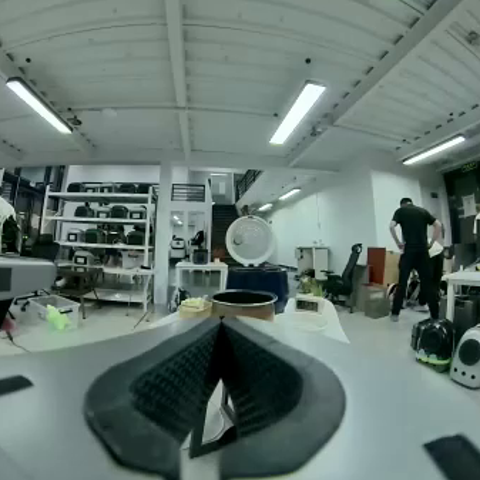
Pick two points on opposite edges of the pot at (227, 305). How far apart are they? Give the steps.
Real size ≈ 19.1 cm
Opposite edges: (212, 302), (273, 306)
Size in the image = sqrt((273 - 212)^2 + (306 - 302)^2) = 61 px
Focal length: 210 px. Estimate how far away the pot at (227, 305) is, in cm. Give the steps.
Depth = focal length * real size / size in the image = 210 * 19.1 / 61 = 65.8 cm
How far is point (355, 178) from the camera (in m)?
3.798
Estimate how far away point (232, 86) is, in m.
2.310
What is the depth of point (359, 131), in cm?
298.6
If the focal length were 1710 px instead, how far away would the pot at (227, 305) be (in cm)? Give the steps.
Depth = focal length * real size / size in the image = 1710 * 19.1 / 61 = 535.4 cm
